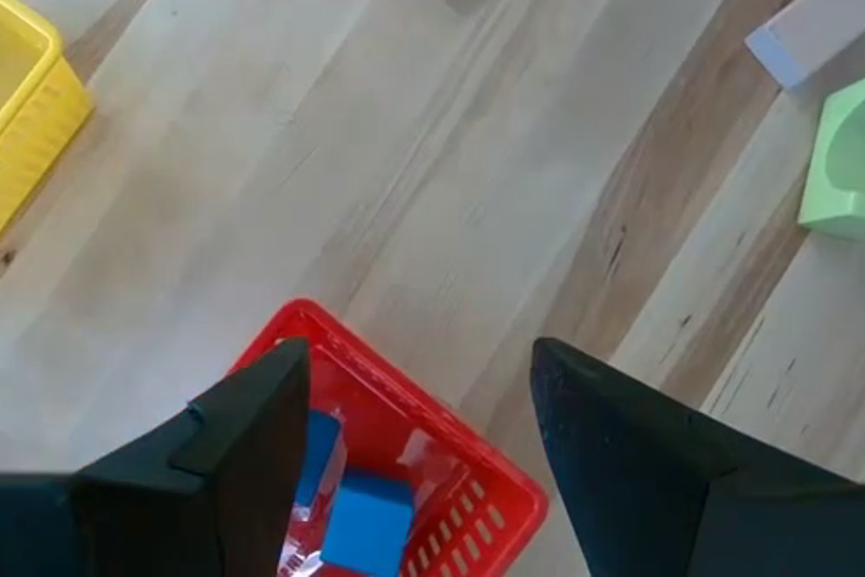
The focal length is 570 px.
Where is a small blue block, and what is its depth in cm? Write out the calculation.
Position in the image: (372, 509)
Edge pixels: (332, 514), (407, 534)
Apparent size = sqrt((407 - 332)^2 + (534 - 514)^2) = 78 px
Actual size ≈ 2.9 cm
Depth = focal length * actual size / apparent size = 570 * 2.9 / 78 = 21.2 cm
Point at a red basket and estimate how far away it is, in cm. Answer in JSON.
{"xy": [482, 504], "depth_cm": 22.1}
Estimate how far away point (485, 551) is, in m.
0.20
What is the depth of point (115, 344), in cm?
25.5
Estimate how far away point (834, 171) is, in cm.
24.3
